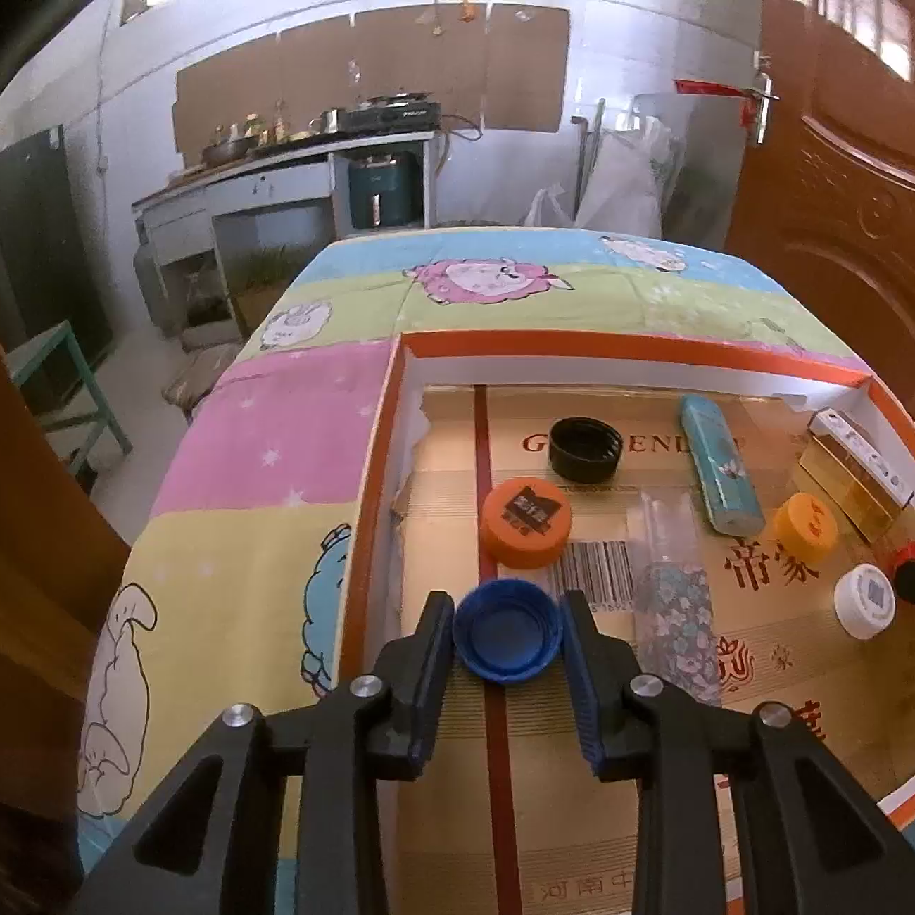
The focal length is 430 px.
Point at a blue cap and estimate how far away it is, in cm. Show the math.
Location: (507, 623)
Opposite edges: (507, 578), (507, 683)
Span in pixels = 683 − 578 = 105 px
Physical span ≈ 3.0 cm
Distance = focal length × physical span ÷ span in pixels = 430 × 3.0 ÷ 105 = 12.3 cm
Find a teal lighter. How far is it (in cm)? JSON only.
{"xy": [734, 512], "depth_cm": 14.6}
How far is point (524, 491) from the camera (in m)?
0.14
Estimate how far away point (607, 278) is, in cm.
33.1
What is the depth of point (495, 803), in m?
0.10
